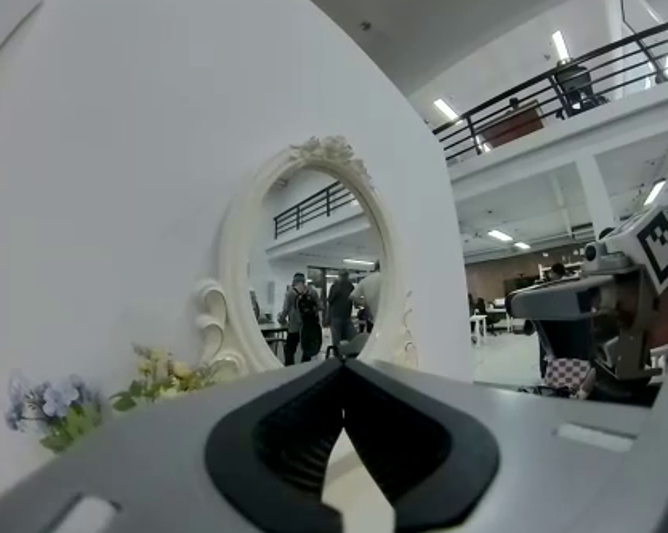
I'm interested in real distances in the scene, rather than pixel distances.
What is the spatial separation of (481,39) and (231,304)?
513.8 centimetres

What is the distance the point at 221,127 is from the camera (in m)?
0.511

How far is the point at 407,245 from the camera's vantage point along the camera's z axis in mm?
877

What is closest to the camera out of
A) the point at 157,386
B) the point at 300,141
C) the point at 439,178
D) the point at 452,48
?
the point at 157,386

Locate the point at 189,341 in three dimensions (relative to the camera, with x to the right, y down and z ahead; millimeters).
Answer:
(-280, 151, 428)

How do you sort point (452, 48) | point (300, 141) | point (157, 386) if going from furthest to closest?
point (452, 48), point (300, 141), point (157, 386)

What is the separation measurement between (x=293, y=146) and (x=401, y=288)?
0.552m

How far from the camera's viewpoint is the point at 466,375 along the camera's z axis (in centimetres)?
105.4

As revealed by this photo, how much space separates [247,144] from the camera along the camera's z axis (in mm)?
550

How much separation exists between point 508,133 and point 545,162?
732 millimetres

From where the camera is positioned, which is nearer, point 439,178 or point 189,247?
point 189,247

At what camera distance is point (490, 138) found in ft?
8.248

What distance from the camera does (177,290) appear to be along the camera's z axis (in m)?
0.429

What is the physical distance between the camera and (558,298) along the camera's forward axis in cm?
17.1

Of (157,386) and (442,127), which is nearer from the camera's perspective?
(157,386)

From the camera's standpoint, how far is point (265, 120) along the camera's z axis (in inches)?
23.14

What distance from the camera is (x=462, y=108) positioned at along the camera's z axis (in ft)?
13.295

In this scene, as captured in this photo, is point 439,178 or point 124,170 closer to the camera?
point 124,170

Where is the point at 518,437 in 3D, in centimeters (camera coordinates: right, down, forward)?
(4.2, 4.1, 4.2)

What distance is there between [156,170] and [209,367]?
0.411 meters

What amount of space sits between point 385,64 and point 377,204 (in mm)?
4735

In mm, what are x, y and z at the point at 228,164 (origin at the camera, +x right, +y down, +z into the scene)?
(-254, -240, 517)

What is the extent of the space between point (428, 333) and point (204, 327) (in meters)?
0.765
